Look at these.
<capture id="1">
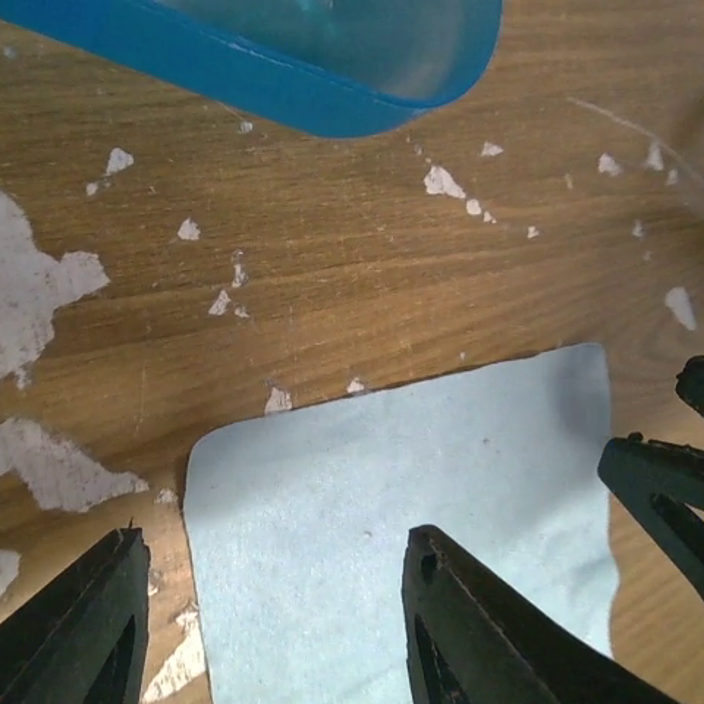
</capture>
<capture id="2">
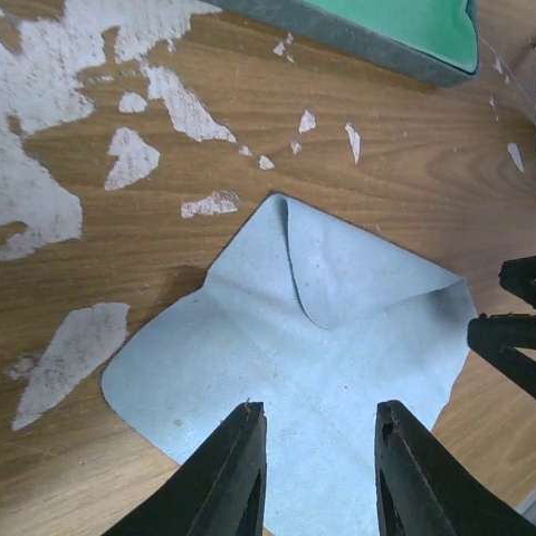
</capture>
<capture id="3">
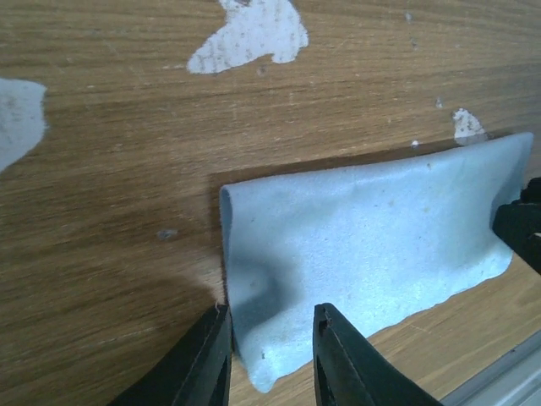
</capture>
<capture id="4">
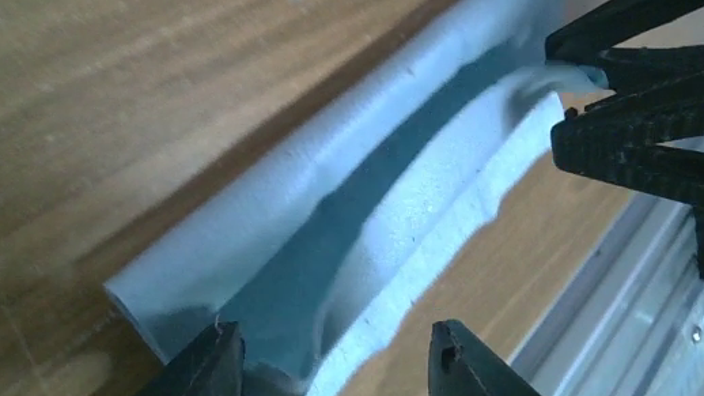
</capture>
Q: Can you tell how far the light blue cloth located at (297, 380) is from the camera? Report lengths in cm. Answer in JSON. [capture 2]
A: {"value_cm": 15.6}
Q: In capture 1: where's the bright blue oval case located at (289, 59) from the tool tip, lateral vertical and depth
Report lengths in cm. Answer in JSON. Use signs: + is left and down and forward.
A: {"left_cm": -0.2, "down_cm": -7.6, "forward_cm": 3.2}
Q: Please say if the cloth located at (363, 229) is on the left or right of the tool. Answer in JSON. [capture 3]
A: {"value": "right"}
